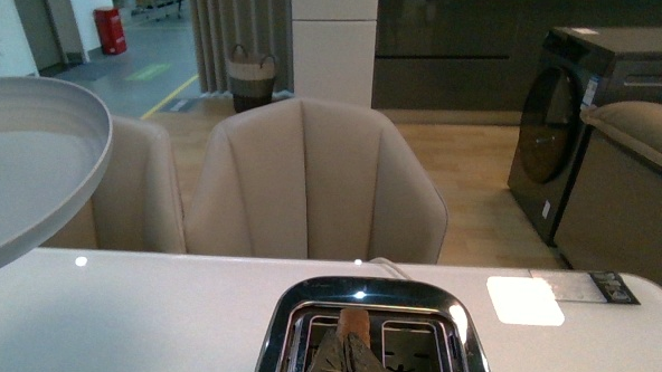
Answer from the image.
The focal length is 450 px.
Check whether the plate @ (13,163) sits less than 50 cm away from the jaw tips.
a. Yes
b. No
a

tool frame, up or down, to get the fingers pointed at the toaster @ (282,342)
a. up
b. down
b

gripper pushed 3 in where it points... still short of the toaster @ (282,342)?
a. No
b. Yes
b

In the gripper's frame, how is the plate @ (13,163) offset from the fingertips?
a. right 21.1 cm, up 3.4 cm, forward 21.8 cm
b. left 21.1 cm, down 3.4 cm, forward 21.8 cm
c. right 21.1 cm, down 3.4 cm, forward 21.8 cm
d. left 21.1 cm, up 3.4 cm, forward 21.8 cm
b

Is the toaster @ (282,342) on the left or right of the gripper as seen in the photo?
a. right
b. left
b

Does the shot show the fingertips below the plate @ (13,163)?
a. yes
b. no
a

